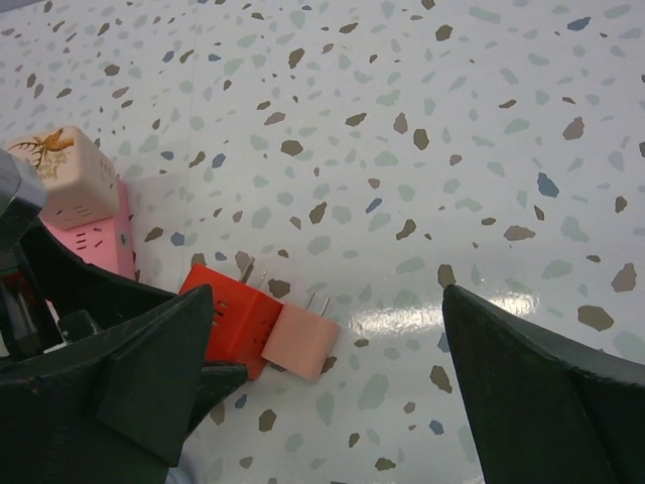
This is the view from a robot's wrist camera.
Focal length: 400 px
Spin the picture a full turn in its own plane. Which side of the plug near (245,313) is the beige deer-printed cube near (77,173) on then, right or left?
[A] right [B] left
[B]
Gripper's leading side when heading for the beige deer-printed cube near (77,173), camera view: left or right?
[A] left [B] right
[A]
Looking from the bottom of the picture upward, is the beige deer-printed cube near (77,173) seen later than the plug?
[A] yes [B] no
[A]
